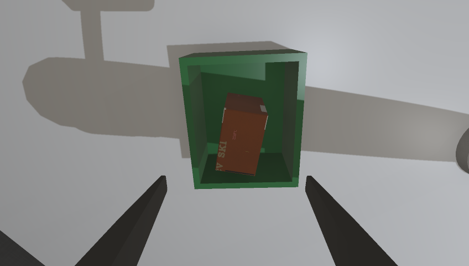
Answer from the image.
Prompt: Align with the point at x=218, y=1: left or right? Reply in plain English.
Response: Relative to the gripper, the point at x=218, y=1 is on the left.

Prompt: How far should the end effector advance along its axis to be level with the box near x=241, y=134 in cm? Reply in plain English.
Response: The axial distance from the jaws to the box near x=241, y=134 is 6.6 centimeters.

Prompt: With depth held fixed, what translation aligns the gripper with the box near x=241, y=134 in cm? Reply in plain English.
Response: Aiming the tool tip at the box near x=241, y=134 without moving forward requires 0.5 centimeters right and 1.0 centimeters up.

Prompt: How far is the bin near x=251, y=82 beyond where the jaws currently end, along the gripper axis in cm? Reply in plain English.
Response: The forward distance from the fingertips along the gripper's axis to the bin near x=251, y=82 is 13.5 centimeters.

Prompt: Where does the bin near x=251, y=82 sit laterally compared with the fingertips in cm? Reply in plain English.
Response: Relative to the jaws, the side-to-side position of the bin near x=251, y=82 is 1.8 centimeters right.

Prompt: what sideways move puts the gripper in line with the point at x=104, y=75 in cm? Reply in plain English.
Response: To line the gripper up with the point at x=104, y=75, it needs to move 15.3 centimeters left.

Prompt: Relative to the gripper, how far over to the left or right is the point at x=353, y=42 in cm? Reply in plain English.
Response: Seen from the wrist camera, the point at x=353, y=42 is offset from the fingertips by 12.7 centimeters right.

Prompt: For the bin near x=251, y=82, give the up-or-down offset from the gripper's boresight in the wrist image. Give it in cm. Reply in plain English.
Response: The gripper's vertical error to the bin near x=251, y=82, expressed in its own frame, is 4.7 centimeters up.

